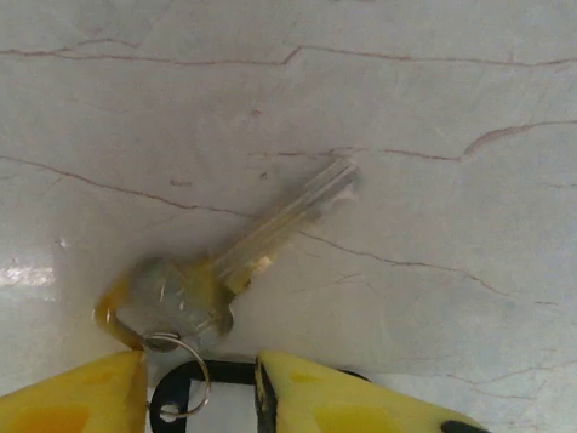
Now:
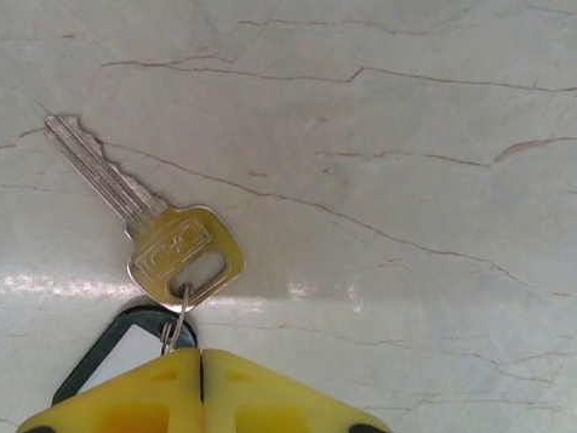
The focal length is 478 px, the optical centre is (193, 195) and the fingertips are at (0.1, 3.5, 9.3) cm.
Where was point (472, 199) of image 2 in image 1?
[439, 200]
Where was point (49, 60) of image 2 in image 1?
out of view
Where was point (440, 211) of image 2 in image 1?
[403, 216]
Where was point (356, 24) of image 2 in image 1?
out of view
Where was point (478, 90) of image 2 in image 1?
[442, 68]
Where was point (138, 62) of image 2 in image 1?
[18, 51]
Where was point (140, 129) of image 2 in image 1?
[29, 134]
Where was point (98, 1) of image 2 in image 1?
out of view
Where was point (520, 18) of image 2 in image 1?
out of view
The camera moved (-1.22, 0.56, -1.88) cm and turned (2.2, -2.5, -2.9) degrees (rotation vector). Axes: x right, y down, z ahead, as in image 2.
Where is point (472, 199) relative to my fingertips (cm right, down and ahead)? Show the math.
Same point in image 1: (439, 200)
Lens distortion: small
Without the rotation = (439, 200) rotated by (-2.2, 2.5, 2.9) degrees = (465, 232)
Disparity in y = 232 − 199 = 33 px
Pixels from centre = 232 − 195 = 37 px
Depth = (focal length × move down − pixels from centre × move ahead) ÷ disparity = (478 × 0.56 − 37 × (-1.88)) ÷ 33 = (267.68 − (-69.56)) ÷ 33 = 337.24 ÷ 33 = 10.2 cm
Right of the camera = (x − centre x) × depth ÷ focal length = (472 − 193) × 10.2 ÷ 478 = 6.0 cm
Down from the camera = (y − centre y) × depth ÷ focal length = (199 − 195) × 10.2 ÷ 478 = 0.1 cm
From the fingertips = (right, down, depth) − fingertips = (6.0, 0.1, 10.2) − (0.1, 3.5, 9.3) = (5.9, -3.4, 0.9) cm
Between the fingers? no
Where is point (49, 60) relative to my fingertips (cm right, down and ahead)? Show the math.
Same point in image 1: out of view, so can't triangulate
Depth by eye ≈ 9.6 cm
Right of the camera = (x − centre x) × depth ÷ focal length = (49 − 193) × 9.6 ÷ 478 = -2.9 cm
Down from the camera = (y − centre y) × depth ÷ focal length = (60 − 195) × 9.6 ÷ 478 = -2.7 cm
From the fingertips = (right, down, depth) − fingertips = (-2.9, -2.7, 9.6) − (0.1, 3.5, 9.3) = (-3.0, -6.2, 0.3) cm
Between the fingers? no
